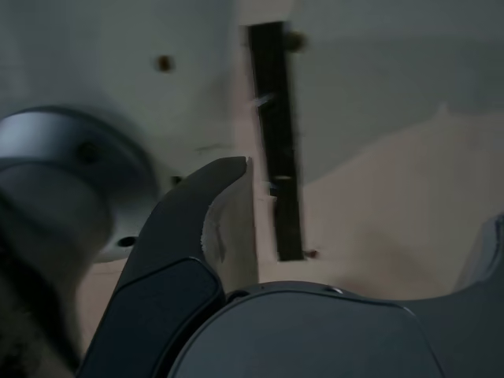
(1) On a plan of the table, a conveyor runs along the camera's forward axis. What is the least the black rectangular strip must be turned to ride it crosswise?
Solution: ~82 degrees
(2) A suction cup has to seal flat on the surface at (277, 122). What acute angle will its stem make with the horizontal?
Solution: ~89 degrees
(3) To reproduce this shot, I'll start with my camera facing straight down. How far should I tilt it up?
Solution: ~32 degrees
